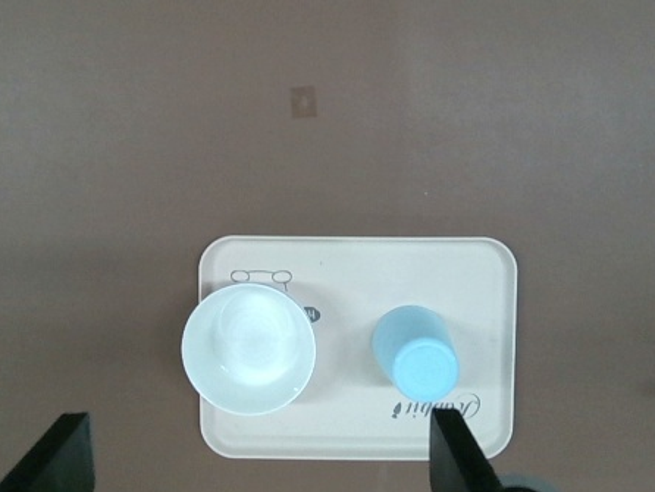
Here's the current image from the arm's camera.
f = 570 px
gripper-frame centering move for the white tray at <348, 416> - 0.058 m to the right and 0.179 m down.
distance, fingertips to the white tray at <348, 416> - 0.426 m.
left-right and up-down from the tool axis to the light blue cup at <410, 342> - 0.101 m to the right and 0.077 m down.
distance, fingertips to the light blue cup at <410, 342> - 0.324 m.
